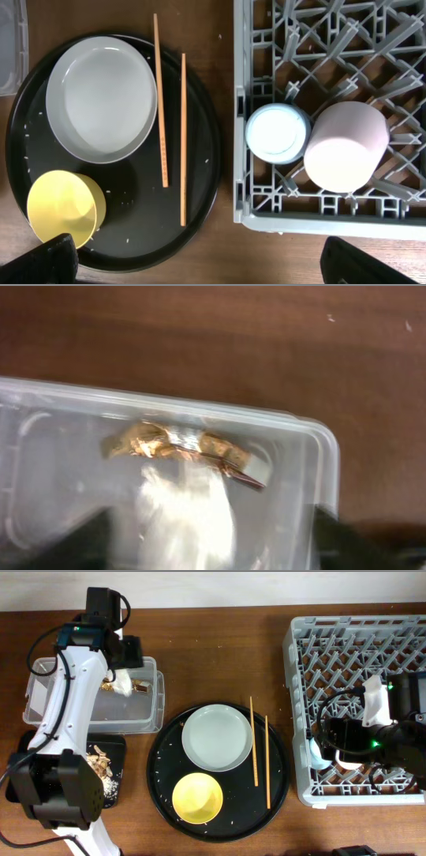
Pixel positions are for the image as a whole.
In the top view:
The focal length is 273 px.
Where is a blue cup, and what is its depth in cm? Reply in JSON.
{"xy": [276, 132], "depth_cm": 26.3}
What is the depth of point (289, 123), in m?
0.259
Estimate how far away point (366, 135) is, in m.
0.238
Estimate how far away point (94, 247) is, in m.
0.438
